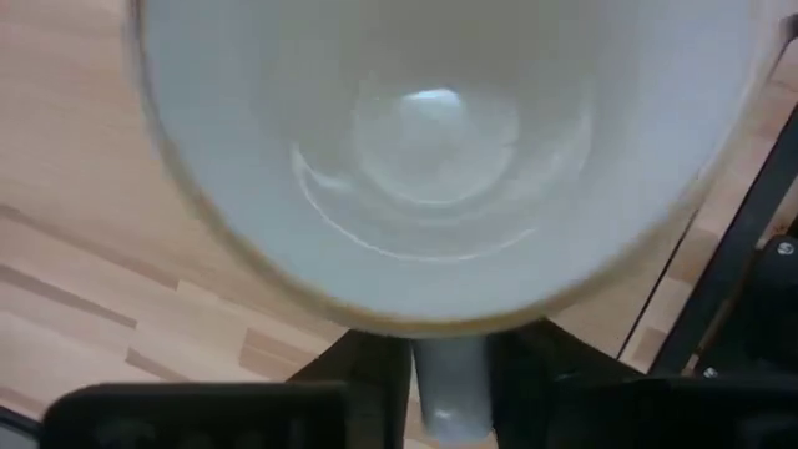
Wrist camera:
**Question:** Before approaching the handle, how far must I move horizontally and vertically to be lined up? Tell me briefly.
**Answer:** 0.000 m to the right and 0.005 m down, roughly.

